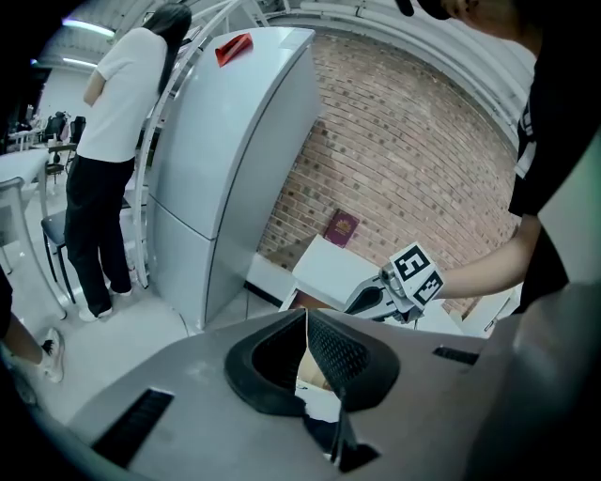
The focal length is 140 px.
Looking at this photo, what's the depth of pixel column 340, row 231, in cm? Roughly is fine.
93

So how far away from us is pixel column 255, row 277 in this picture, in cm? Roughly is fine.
116

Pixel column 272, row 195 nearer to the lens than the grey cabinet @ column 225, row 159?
no

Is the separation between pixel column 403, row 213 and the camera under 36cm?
no

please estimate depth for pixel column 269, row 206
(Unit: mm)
873

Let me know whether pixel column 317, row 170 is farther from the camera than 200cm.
no

